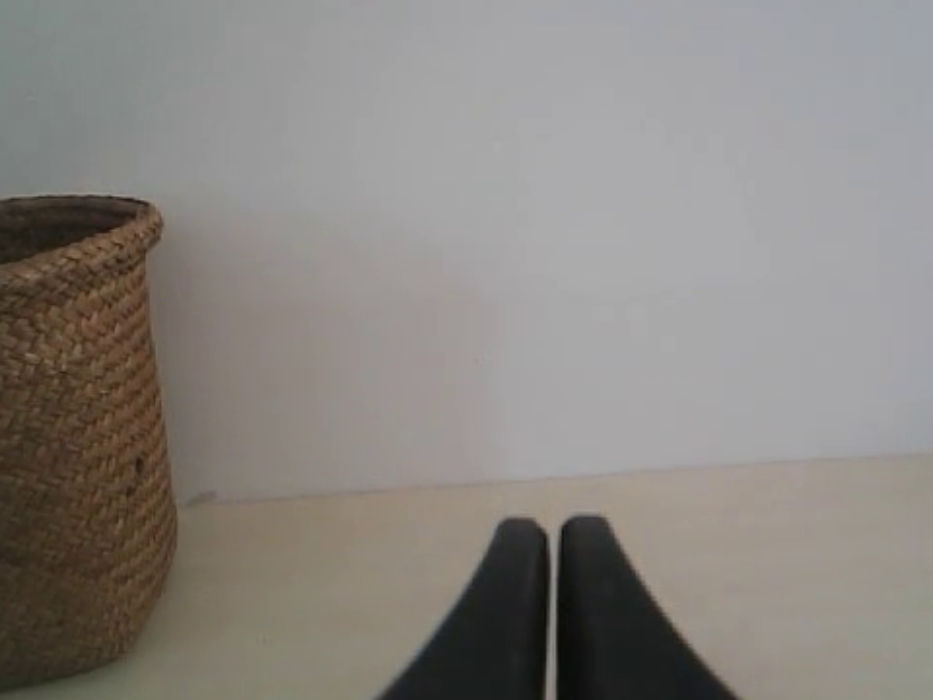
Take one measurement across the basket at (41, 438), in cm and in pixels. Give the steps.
Actual size ≈ 28.6 cm
Opposite edges: (61, 197), (61, 677)
Size in pixels = 677 − 197 = 480 px
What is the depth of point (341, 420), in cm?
70.0
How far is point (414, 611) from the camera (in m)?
0.58
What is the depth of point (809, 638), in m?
0.55
